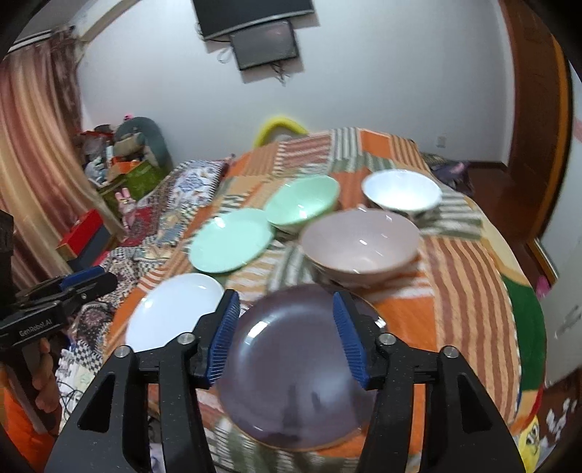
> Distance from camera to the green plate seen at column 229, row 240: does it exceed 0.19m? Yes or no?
Yes.
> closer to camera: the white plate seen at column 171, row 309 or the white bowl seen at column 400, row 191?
The white plate.
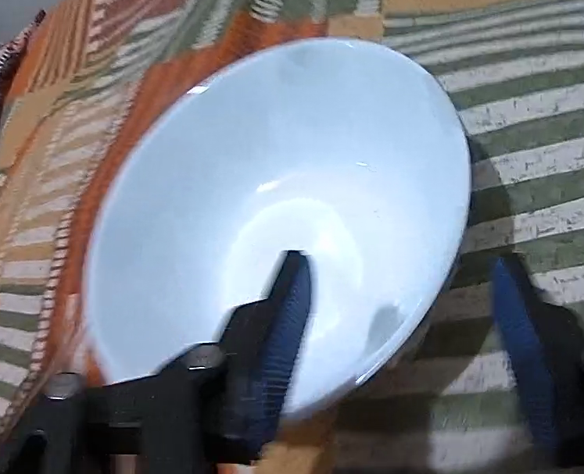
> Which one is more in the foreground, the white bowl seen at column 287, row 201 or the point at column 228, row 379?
The point at column 228, row 379.
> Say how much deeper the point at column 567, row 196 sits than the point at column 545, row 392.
0.080m.
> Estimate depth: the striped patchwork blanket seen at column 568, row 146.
0.158m.
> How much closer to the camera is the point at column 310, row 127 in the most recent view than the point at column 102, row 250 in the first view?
0.636m.
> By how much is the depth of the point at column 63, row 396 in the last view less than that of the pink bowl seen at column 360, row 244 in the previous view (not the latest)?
0.238m.
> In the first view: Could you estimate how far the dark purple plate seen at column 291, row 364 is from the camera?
0.212m.
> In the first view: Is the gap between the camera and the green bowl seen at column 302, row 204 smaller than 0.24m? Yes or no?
No.
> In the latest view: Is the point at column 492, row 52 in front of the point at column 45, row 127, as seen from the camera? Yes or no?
Yes.
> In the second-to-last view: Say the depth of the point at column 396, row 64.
1.019m.
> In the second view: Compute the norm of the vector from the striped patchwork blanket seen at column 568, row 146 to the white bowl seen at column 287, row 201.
0.121m.
